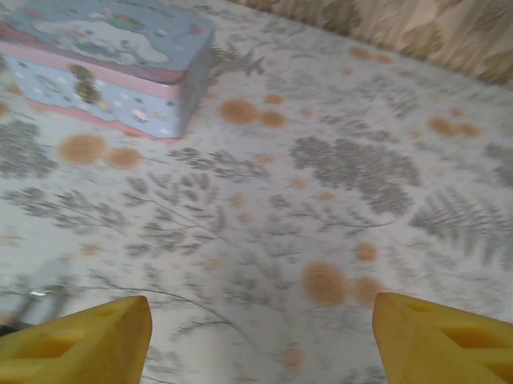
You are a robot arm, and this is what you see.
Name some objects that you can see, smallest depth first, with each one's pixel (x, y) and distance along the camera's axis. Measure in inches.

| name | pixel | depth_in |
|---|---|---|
| metal scissors | [50, 282] | 9.0 |
| blue pink tin box | [140, 67] | 10.8 |
| beige patterned curtain | [474, 38] | 19.6 |

